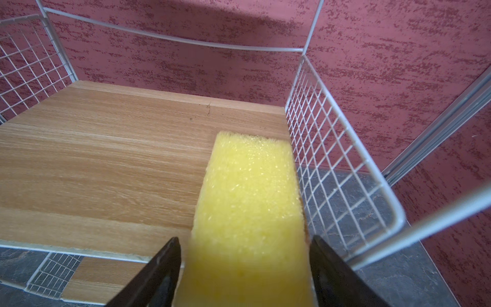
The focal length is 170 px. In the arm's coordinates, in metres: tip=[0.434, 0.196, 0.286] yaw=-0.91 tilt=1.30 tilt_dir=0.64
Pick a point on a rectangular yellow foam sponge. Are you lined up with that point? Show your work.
Rectangular yellow foam sponge: pixel (246, 265)
Spot straight below the gripper: (240, 247)
Gap right in the image ≈ 0.002 m
Gap up in the image ≈ -0.008 m
Image right, in the arm's axes = (cos(yaw), sin(yaw)) = (cos(-0.91), sin(-0.91)) = (0.614, -0.790)
Image up, in the arm's axes = (-sin(yaw), cos(yaw)) = (0.790, 0.614)
Move = gap right × image right + gap up × image up = 0.002 × (0.614, -0.790) + (-0.008) × (0.790, 0.614) = (-0.005, -0.006) m
Goal = tip + move = (0.434, 0.196) + (-0.005, -0.006) = (0.429, 0.190) m
Length of the move = √((-0.005)² + (-0.006)²) = 0.008 m
Lined up (within 0.02 m)? 0.008 < 0.02, so yes
